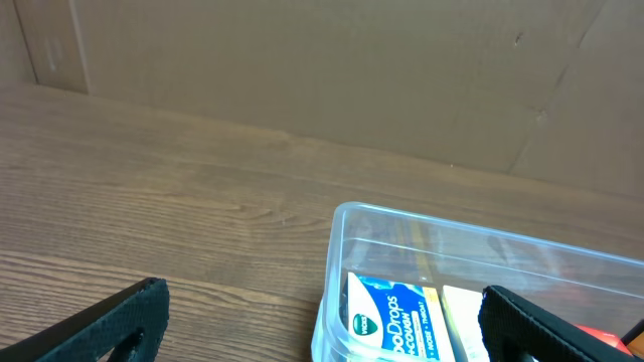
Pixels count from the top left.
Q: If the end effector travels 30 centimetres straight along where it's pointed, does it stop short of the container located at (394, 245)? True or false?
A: false
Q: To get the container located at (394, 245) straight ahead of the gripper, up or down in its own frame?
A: down
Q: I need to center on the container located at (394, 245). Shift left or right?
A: right
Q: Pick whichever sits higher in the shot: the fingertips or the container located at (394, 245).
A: the container located at (394, 245)
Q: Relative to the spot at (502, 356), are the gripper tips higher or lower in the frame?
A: higher
